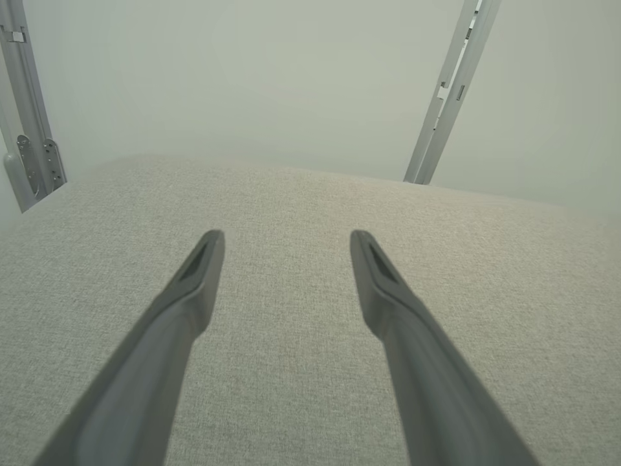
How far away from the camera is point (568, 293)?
0.344 m

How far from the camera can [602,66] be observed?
2.446 ft

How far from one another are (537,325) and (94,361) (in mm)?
364

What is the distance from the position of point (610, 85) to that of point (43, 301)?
114.3 centimetres

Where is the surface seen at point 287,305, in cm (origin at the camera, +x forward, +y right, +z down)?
(26.8, -1.9, 6.1)

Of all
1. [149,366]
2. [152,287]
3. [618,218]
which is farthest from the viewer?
[618,218]

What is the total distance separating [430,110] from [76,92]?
875mm

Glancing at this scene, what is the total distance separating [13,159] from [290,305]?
31.83 inches

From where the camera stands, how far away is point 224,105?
2.454 ft

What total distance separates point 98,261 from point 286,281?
0.174m

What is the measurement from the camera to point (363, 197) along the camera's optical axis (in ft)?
1.489

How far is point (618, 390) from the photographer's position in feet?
0.859

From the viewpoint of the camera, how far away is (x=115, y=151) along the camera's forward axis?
788mm

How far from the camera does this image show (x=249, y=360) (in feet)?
0.740

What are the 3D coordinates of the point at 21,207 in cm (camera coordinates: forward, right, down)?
(69.2, -71.0, -6.2)

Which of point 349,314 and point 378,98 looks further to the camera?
point 378,98

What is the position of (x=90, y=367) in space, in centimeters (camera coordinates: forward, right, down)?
(19.9, -14.8, 9.2)

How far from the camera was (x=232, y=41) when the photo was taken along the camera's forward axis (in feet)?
2.200

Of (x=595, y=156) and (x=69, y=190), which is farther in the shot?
(x=595, y=156)

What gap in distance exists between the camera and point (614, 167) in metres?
0.875

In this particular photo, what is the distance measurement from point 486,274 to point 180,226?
32.5 cm

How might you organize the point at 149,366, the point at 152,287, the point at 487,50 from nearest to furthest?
the point at 149,366 → the point at 152,287 → the point at 487,50

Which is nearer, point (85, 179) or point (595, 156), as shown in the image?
point (85, 179)
